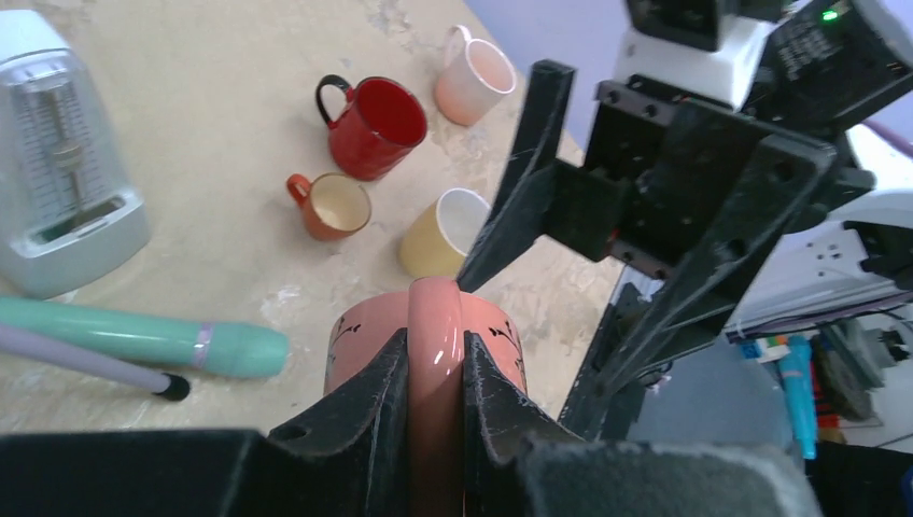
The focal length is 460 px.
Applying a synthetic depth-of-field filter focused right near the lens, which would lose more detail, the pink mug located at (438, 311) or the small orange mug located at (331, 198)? the small orange mug
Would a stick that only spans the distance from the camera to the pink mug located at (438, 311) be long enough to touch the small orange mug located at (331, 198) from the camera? no
